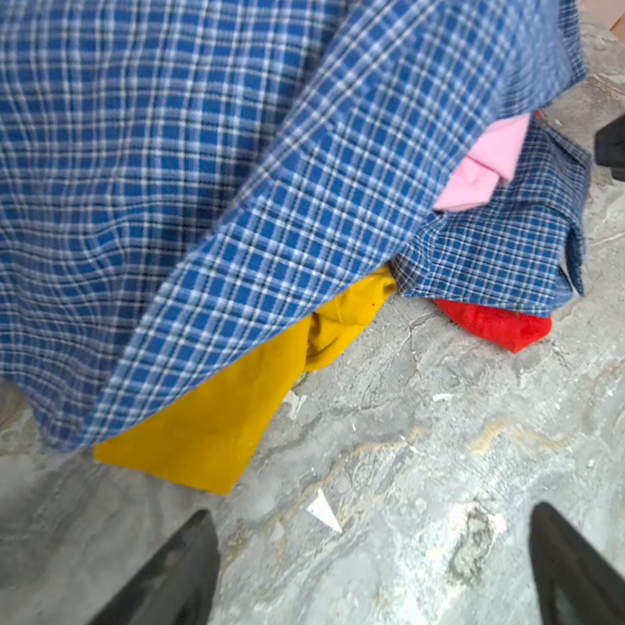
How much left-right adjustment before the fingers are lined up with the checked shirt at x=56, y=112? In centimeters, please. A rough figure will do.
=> My estimate is 9 centimetres left.
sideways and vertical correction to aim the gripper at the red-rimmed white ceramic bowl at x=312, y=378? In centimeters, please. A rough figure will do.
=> I can't see the red-rimmed white ceramic bowl here.
